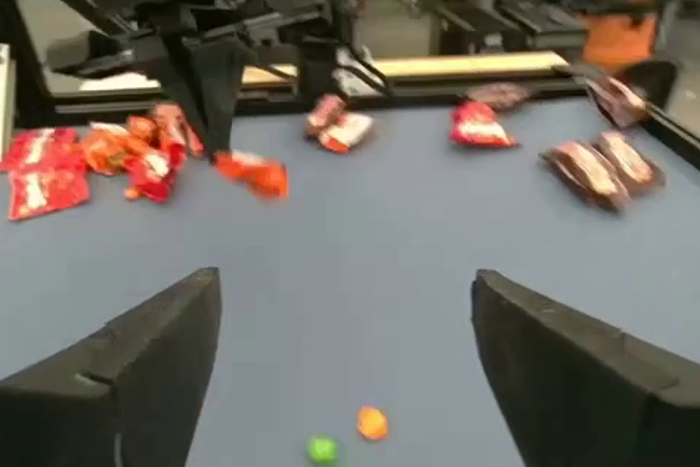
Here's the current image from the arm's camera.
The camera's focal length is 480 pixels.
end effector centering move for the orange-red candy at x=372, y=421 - Right by 2.6 cm, down by 14.7 cm
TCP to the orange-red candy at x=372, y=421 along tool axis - 10.6 cm
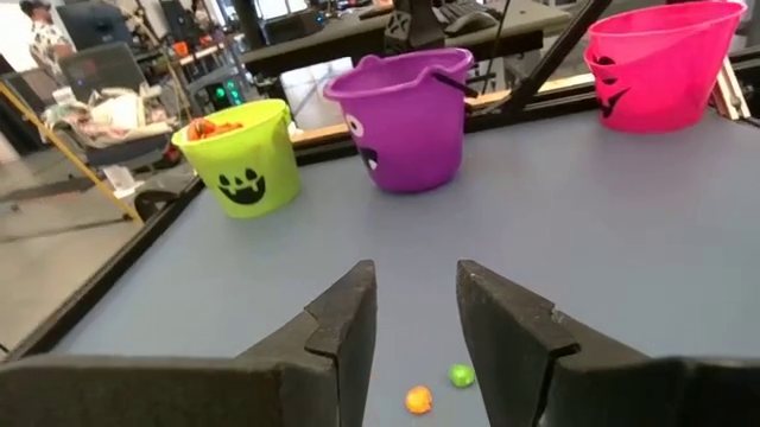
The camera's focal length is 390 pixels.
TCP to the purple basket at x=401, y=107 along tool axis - 29.0 cm
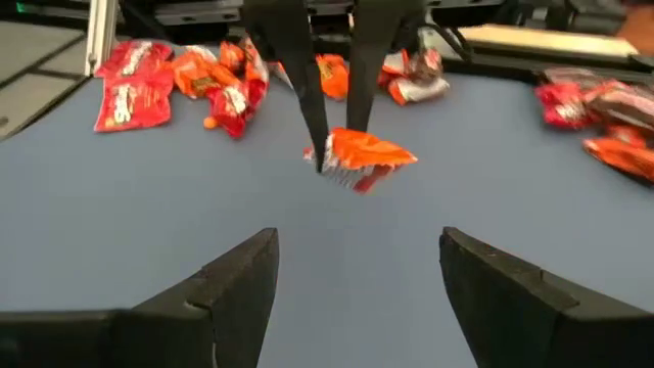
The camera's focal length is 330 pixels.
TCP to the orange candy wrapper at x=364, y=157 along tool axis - 2.5 cm
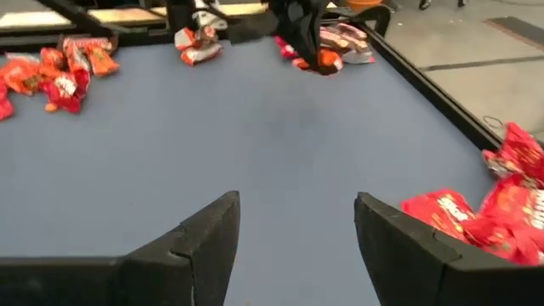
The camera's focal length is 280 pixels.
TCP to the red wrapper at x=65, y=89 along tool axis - 27.8 cm
